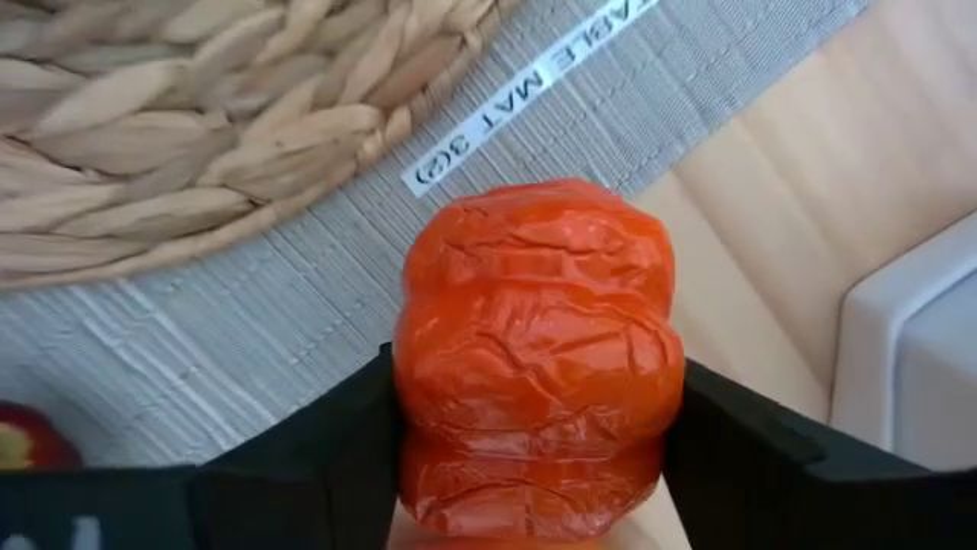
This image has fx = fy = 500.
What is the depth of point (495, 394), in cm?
7.7
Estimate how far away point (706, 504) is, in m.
0.079
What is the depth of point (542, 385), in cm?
7.6
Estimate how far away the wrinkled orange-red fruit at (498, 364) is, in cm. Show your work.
Actual span ≈ 4.9 cm
Endpoints: (393, 364), (684, 364)
Span in the image = 684 − 393 = 291 px
Distance = focal length × actual span ÷ span in the image = 500 × 4.9 ÷ 291 = 8.4 cm
